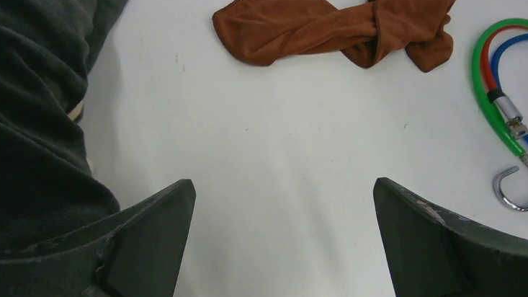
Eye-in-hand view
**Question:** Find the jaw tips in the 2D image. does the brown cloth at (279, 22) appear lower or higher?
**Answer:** In the 2D image, the brown cloth at (279, 22) appears higher than the jaw tips.

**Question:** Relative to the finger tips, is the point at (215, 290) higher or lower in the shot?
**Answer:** In the shot, the point at (215, 290) appears lower than the finger tips.

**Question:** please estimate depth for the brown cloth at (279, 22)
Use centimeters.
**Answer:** Looks like 43.1cm.

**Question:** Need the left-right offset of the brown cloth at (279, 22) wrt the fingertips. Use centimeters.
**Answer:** Best guess: 0.7cm left.

